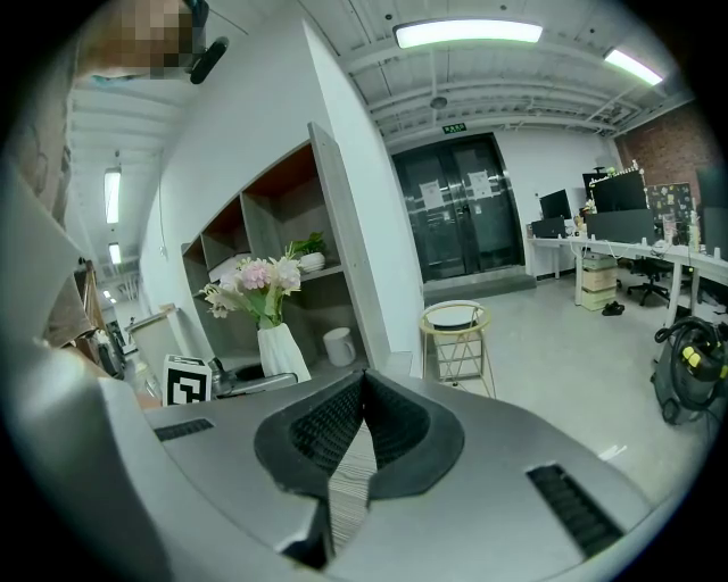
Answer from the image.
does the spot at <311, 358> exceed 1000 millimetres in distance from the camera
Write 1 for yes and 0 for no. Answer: 0
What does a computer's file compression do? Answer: It encodes data so that files take up less storage space.
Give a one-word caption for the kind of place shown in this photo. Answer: Office
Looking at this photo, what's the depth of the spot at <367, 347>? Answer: 356 millimetres
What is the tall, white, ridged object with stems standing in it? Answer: It is a vase.
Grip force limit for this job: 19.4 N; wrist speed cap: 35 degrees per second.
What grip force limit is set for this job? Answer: 19.4 N
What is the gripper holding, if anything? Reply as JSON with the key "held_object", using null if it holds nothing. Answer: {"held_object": null}
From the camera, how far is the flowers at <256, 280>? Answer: 215 millimetres
